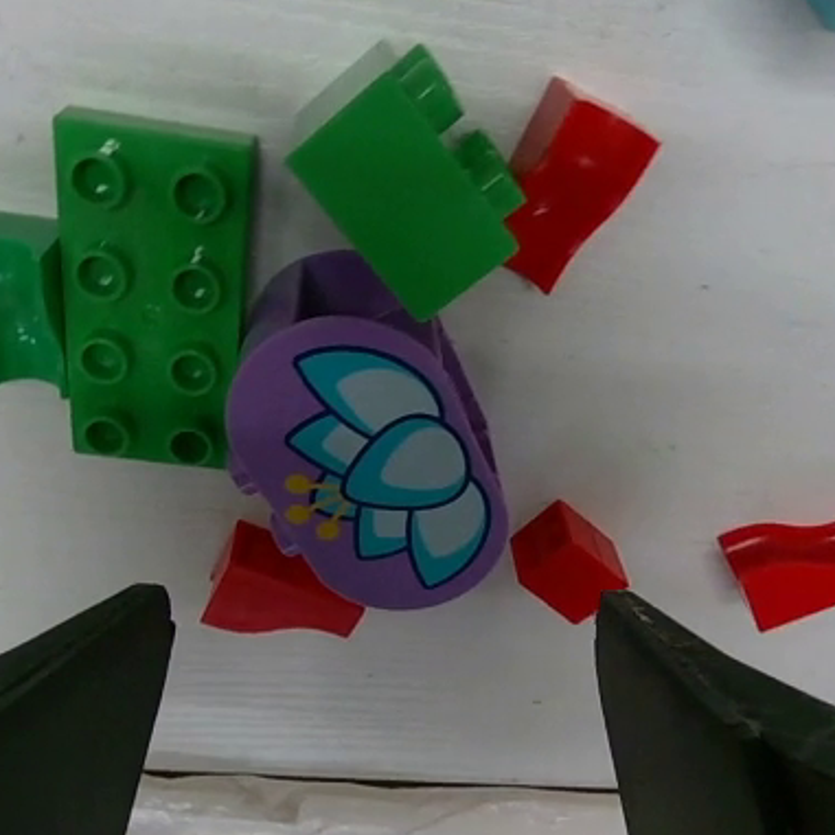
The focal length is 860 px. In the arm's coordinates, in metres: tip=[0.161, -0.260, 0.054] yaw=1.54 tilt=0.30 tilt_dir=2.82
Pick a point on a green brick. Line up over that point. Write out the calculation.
Green brick: pixel (404, 174)
Where the gripper would land: (374, 558)
Error right in the image ≈ 0.006 m
Error up in the image ≈ 0.069 m
Image right, in the arm's axes = (cos(yaw), sin(yaw)) = (cos(1.54), sin(1.54)) = (0.031, 1.000)
Image up, in the arm's axes = (-sin(yaw), cos(yaw)) = (-1.000, 0.031)
Move = error right × image right + error up × image up = 0.006 × (0.031, 1.000) + 0.069 × (-1.000, 0.031) = (-0.069, 0.008) m
Target = tip + move = (0.161, -0.260) + (-0.069, 0.008) = (0.092, -0.252) m
Distance to move = √((-0.069)² + 0.008²) = 0.069 m
Already lined up (within 0.02 m)? 0.069 ≥ 0.02, so no
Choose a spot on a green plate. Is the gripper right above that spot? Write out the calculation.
Green plate: pixel (156, 283)
Where the gripper would land: (374, 558)
Error right in the image ≈ -0.036 m
Error up in the image ≈ 0.046 m
Image right, in the arm's axes = (cos(yaw), sin(yaw)) = (cos(1.54), sin(1.54)) = (0.031, 1.000)
Image up, in the arm's axes = (-sin(yaw), cos(yaw)) = (-1.000, 0.031)
Move = error right × image right + error up × image up = -0.036 × (0.031, 1.000) + 0.046 × (-1.000, 0.031) = (-0.047, -0.035) m
Target = tip + move = (0.161, -0.260) + (-0.047, -0.035) = (0.114, -0.295) m
Distance to move = √((-0.047)² + (-0.035)²) = 0.059 m
Lined up (within 0.02 m)? 0.059 ≥ 0.02, so no
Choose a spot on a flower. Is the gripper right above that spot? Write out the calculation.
Flower: pixel (371, 448)
Where the gripper would land: (374, 558)
Error right in the image ≈ 0.000 m
Error up in the image ≈ 0.024 m
Image right, in the arm's axes = (cos(yaw), sin(yaw)) = (cos(1.54), sin(1.54)) = (0.031, 1.000)
Image up, in the arm's axes = (-sin(yaw), cos(yaw)) = (-1.000, 0.031)
Move = error right × image right + error up × image up = 0.000 × (0.031, 1.000) + 0.024 × (-1.000, 0.031) = (-0.024, 0.001) m
Target = tip + move = (0.161, -0.260) + (-0.024, 0.001) = (0.137, -0.259) m
Distance to move = √((-0.024)² + 0.001²) = 0.024 m
Lined up (within 0.02 m)? 0.024 ≥ 0.02, so no
